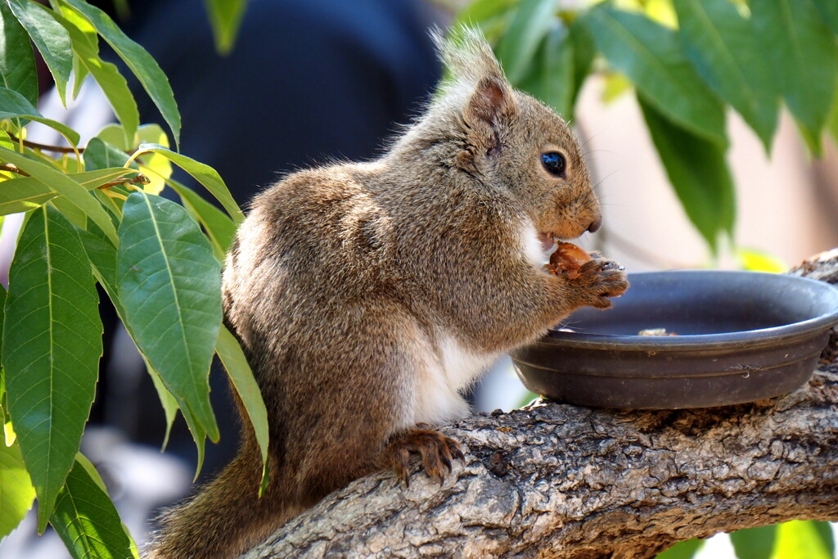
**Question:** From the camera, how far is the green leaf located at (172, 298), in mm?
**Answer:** I'd say 470 mm.

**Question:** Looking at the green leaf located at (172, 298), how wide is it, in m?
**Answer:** Approximately 0.036 m.

